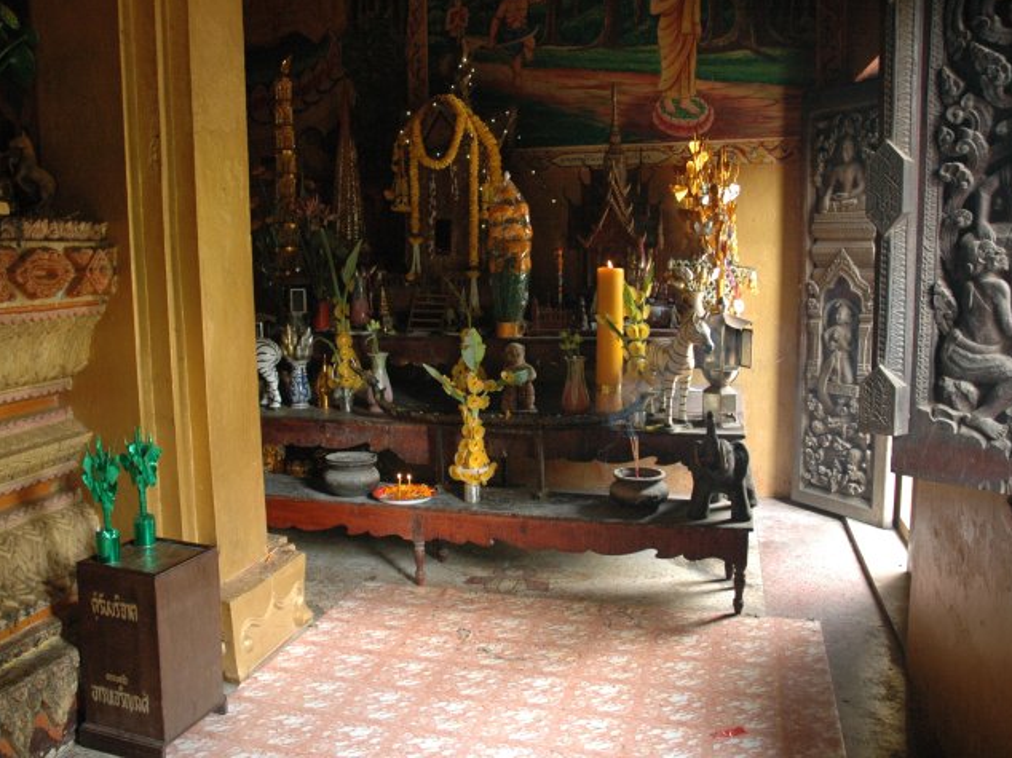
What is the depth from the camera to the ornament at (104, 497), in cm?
269.5
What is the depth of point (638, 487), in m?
3.850
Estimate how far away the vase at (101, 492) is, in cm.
269.5
